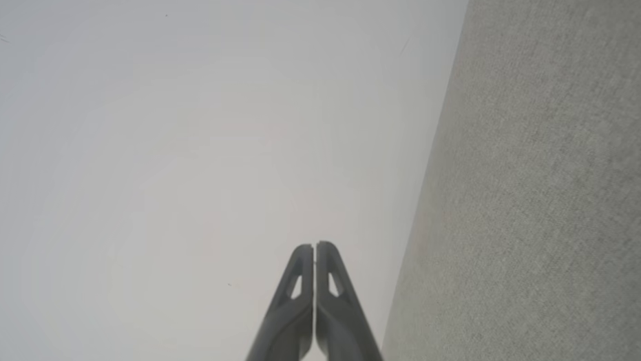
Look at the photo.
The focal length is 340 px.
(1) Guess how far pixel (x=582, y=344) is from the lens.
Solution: 16.5 centimetres
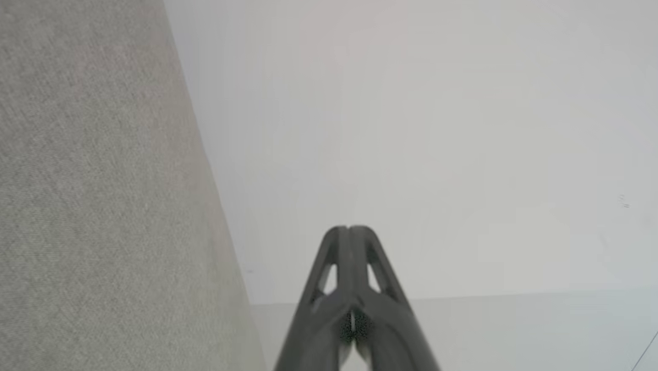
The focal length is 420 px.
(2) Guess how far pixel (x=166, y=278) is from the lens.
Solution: 31.7 centimetres
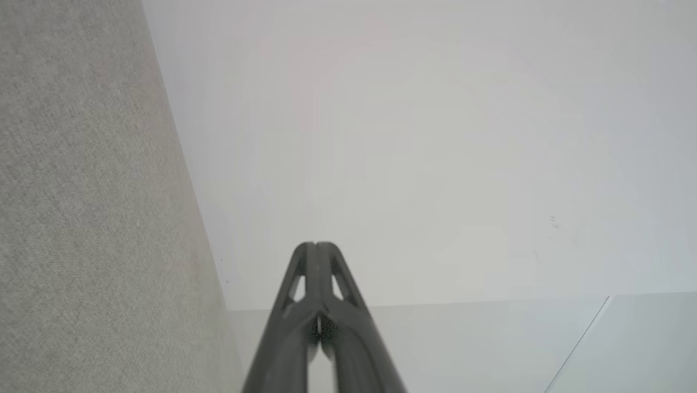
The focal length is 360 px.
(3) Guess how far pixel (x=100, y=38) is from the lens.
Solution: 23.5 centimetres
